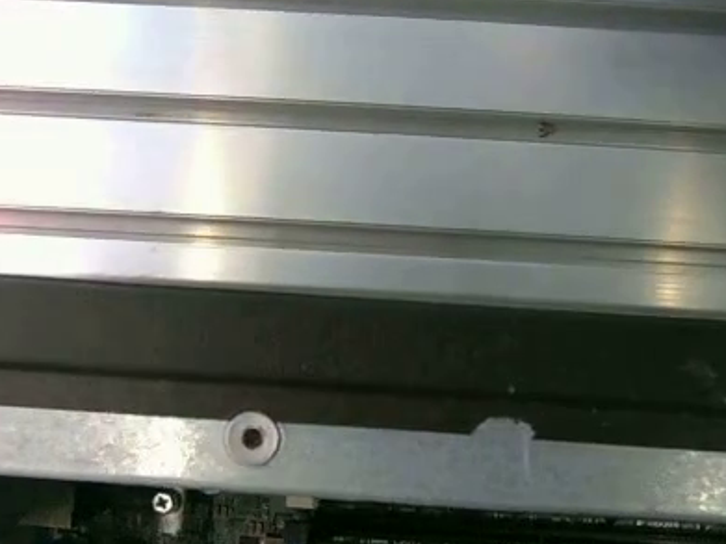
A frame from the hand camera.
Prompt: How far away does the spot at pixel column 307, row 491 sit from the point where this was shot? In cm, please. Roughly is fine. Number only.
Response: 7

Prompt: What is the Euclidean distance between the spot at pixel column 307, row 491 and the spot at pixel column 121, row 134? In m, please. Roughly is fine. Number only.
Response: 0.21

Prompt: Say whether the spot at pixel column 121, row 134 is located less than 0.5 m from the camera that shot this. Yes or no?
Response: yes

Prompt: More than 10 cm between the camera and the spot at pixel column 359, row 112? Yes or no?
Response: yes

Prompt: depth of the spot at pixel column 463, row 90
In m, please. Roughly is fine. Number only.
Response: 0.25

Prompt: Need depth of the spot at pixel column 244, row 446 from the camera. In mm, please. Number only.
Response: 66

